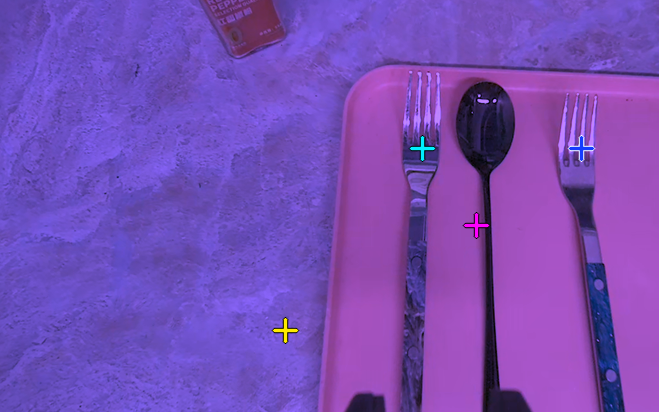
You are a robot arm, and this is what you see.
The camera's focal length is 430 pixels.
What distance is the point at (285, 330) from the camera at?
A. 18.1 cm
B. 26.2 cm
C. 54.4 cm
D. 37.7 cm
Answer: B
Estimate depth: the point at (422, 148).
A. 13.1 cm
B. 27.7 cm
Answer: B
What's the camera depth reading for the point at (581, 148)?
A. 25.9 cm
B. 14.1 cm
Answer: A
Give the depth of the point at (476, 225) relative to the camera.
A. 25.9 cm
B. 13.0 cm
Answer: A
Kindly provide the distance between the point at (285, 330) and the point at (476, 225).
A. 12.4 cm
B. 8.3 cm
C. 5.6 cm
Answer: A
